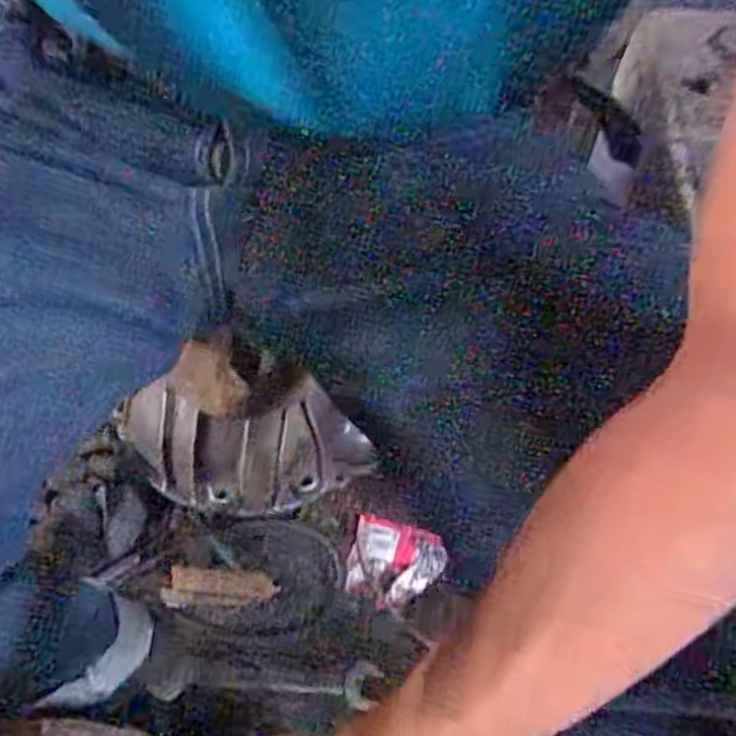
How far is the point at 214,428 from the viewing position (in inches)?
28.96

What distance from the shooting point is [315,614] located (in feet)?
2.522

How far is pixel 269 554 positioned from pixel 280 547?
0.014 m

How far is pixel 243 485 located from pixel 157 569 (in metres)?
0.138

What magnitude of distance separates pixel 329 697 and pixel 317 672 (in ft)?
0.094

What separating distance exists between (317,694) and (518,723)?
0.513 metres

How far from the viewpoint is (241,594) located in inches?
30.28

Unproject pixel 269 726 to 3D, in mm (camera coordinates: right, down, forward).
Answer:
(-103, 368, 703)

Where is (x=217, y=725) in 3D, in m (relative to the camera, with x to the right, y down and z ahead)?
(-0.154, 0.364, 0.694)

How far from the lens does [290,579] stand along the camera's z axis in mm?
786

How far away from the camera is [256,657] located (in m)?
0.739

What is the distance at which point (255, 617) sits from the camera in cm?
76.1

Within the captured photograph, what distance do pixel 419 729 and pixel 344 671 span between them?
502 millimetres

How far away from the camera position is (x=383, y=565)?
0.794m

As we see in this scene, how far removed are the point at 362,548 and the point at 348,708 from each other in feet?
0.557

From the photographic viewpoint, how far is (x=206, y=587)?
763 millimetres

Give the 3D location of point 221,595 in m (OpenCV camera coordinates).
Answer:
(-0.163, 0.253, 0.764)

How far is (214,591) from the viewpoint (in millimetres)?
764
